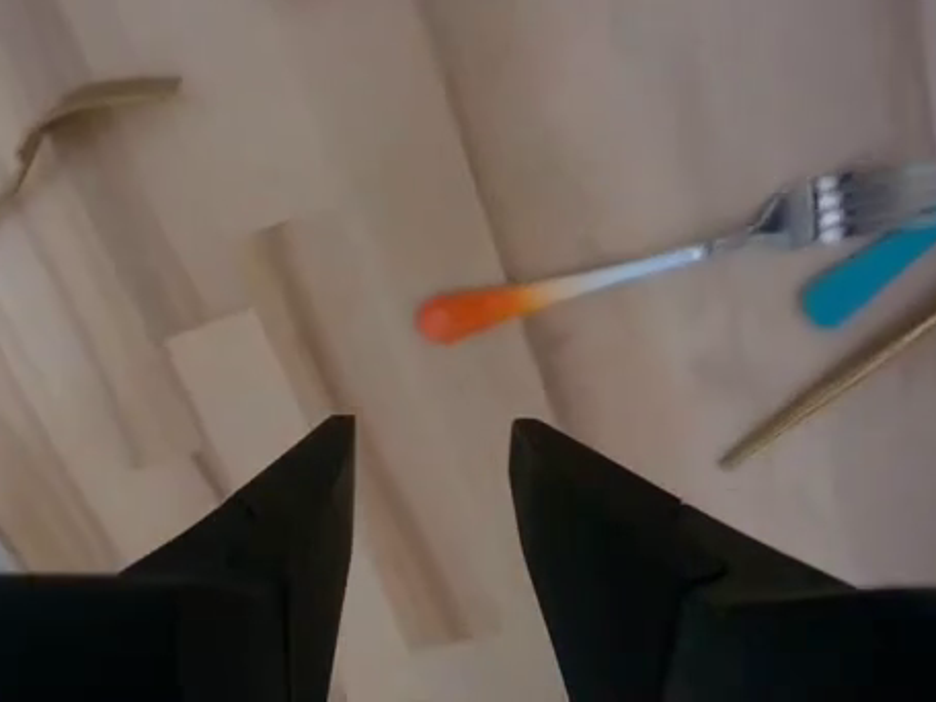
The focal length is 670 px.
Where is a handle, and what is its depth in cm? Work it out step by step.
Position in the image: (458, 313)
Edges: (417, 325), (683, 266)
Size in pixels = √((683 - 417)² + (325 - 266)²) = 272 px
Real size ≈ 9.5 cm
Depth = focal length · real size / size in pixels = 670 · 9.5 / 272 = 23.4 cm
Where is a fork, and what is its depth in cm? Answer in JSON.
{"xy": [842, 206], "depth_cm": 21.6}
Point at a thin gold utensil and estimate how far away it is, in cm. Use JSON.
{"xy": [122, 93], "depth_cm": 22.8}
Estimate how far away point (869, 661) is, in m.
0.039
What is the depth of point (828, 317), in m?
0.228
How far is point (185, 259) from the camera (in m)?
0.249
